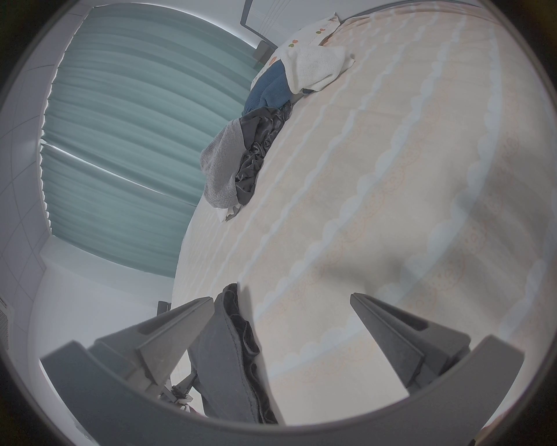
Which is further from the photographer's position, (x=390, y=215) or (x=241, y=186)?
(x=241, y=186)

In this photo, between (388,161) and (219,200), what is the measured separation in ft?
0.956

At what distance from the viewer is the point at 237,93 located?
42.61 inches

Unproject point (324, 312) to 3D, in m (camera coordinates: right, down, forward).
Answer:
(0.041, 0.079, 0.118)

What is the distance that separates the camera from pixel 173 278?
7.516ft

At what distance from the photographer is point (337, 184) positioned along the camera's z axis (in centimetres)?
15.2

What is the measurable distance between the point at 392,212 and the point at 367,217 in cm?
2.1

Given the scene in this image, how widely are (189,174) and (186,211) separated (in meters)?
0.475

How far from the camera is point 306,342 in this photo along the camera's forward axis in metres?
0.118

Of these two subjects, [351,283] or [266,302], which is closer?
[351,283]

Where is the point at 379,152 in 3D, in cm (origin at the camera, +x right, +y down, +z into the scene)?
(9.8, -6.8, 12.0)

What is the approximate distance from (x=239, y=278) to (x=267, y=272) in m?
0.080

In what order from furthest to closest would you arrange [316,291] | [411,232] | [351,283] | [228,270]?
[228,270] → [316,291] → [351,283] → [411,232]

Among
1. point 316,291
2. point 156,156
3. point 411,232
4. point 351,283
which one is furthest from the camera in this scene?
point 156,156

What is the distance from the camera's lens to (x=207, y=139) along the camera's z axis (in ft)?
4.114

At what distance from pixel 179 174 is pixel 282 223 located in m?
1.638

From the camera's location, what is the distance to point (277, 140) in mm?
317

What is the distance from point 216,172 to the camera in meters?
0.296

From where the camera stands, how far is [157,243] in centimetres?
177.9

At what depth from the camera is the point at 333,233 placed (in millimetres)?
138

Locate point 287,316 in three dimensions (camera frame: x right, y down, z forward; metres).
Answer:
(0.010, 0.100, 0.146)

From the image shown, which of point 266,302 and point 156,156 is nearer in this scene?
point 266,302

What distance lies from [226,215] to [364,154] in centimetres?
31.3
